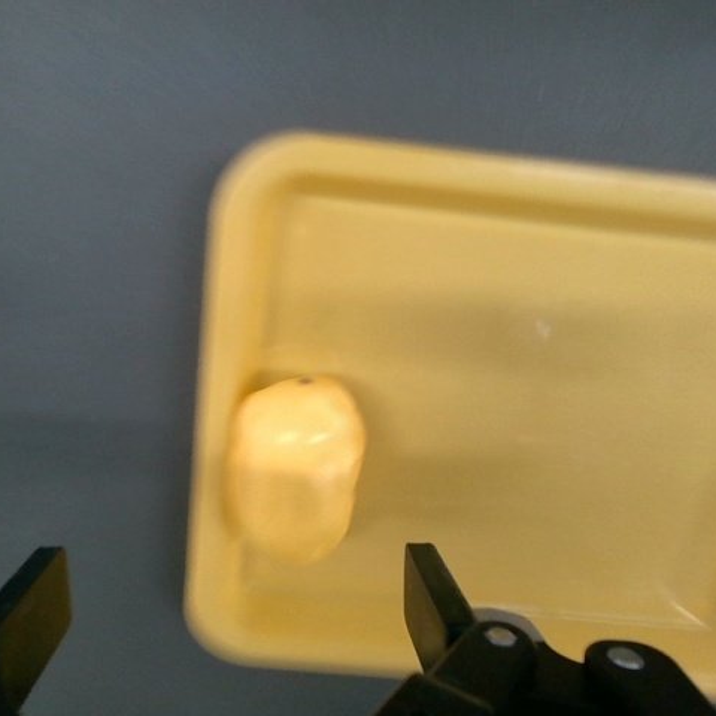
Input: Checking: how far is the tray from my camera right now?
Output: 30.3 centimeters
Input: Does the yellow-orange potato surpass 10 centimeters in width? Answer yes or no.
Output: No
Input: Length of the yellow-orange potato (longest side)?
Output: 8.6 centimeters
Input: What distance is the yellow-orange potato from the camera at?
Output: 25.0 centimeters
